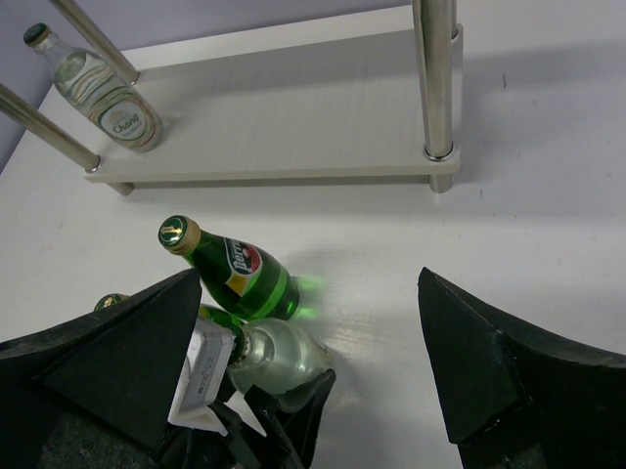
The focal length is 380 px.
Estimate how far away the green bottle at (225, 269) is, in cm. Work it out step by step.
Actual span: about 5.2 cm
Endpoints: (207, 288), (250, 245)
Span in the image = sqrt((250 - 207)^2 + (288 - 245)^2) = 61 px
Distance from the camera = focal length * actual span / span in the image = 380 * 5.2 / 61 = 32.4 cm
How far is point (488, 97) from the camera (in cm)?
45.8
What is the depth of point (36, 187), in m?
0.660
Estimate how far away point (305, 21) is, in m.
0.623
